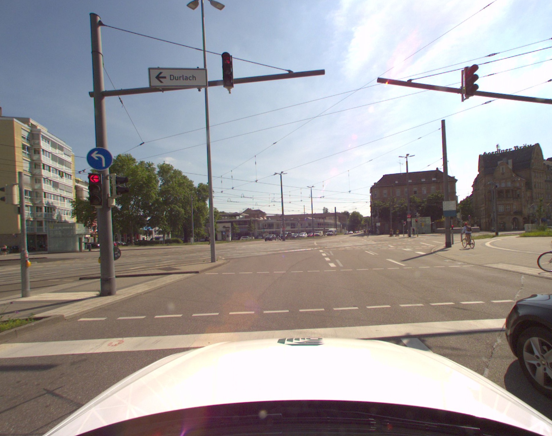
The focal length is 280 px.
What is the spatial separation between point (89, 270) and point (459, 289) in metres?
16.6

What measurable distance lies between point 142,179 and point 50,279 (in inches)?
1959

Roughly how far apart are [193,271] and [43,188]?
201ft

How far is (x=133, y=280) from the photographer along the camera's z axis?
1040 cm

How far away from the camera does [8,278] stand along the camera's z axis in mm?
13146

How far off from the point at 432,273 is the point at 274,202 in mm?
24832

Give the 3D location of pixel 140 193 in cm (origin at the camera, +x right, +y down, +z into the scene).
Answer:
(-2698, -474, 5819)

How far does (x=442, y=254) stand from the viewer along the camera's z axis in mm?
16685

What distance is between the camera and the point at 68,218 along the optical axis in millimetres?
64375

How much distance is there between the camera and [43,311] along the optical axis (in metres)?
6.20

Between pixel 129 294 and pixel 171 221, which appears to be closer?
pixel 129 294

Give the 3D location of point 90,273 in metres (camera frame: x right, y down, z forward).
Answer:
(-8.53, 2.57, 13.37)

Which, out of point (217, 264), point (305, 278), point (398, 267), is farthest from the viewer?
point (217, 264)

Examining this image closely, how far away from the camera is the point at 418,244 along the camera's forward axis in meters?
26.2

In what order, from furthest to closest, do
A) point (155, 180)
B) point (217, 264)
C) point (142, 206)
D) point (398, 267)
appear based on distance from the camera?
point (155, 180) > point (142, 206) > point (217, 264) > point (398, 267)

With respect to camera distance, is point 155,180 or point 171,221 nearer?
point 155,180

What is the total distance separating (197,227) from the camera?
76972 millimetres

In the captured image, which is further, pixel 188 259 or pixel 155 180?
pixel 155 180

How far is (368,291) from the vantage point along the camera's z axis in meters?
6.86

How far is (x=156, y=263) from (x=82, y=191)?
2697 inches

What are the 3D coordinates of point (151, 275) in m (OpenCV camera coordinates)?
(-4.91, 2.28, 11.31)

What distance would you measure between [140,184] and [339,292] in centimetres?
6064

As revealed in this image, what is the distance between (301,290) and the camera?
24.2 feet
